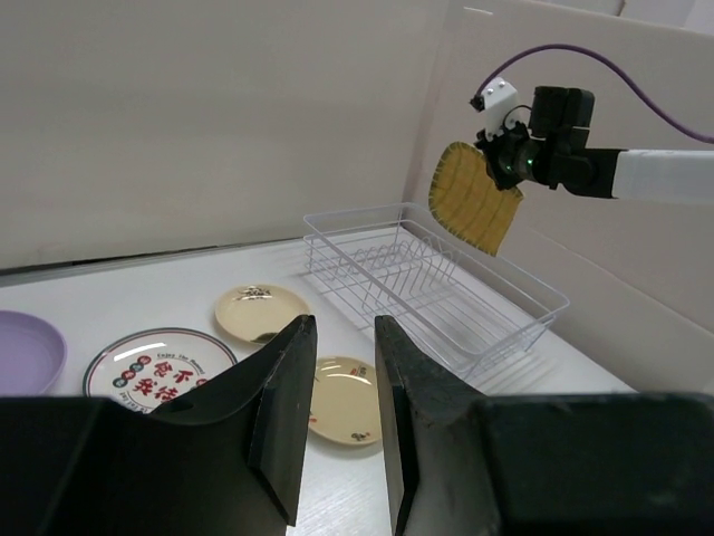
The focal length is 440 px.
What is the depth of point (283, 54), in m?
0.760
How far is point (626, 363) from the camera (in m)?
0.834
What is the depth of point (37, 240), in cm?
66.6
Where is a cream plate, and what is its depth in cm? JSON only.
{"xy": [346, 401], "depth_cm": 59.4}
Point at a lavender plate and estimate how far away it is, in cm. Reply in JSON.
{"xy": [34, 348], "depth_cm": 53.5}
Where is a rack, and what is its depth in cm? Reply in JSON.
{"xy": [385, 259], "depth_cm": 98.3}
